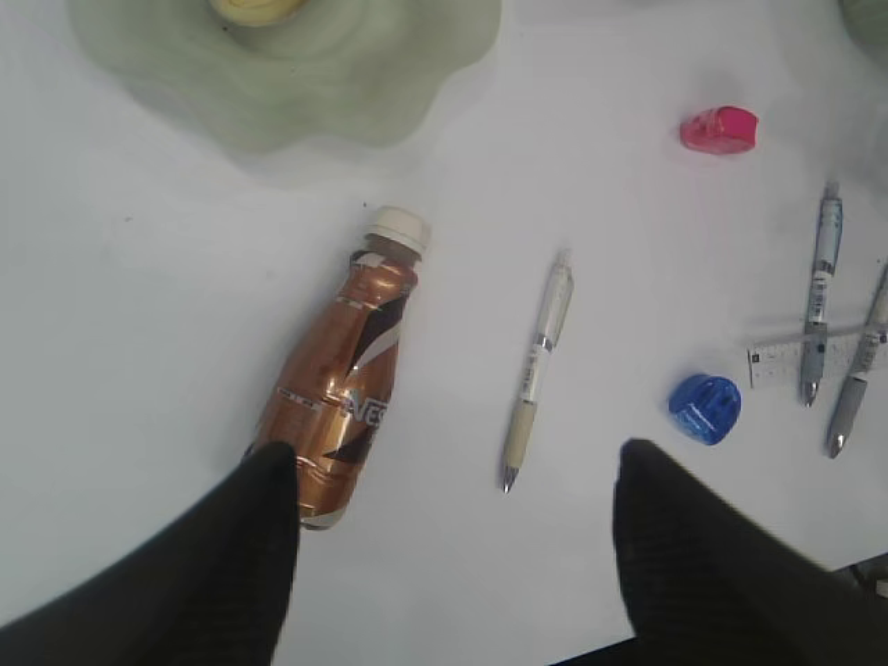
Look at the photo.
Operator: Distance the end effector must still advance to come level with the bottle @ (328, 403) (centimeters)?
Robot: Looking down the gripper's axis, the fingertips are behind the bottle @ (328, 403) by 18.7 centimeters.
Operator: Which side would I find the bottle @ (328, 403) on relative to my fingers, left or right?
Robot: To center on the bottle @ (328, 403), the arm must translate left.
